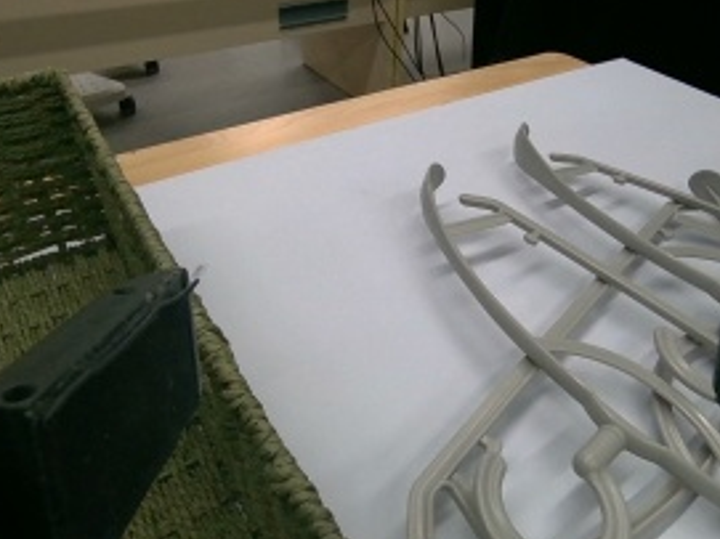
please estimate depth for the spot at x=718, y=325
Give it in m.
approximately 0.336 m
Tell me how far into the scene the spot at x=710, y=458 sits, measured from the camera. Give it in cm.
approximately 25.5 cm
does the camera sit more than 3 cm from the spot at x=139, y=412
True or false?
true
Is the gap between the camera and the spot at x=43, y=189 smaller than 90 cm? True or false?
true
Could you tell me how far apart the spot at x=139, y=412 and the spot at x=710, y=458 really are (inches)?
approximately 10.6 in
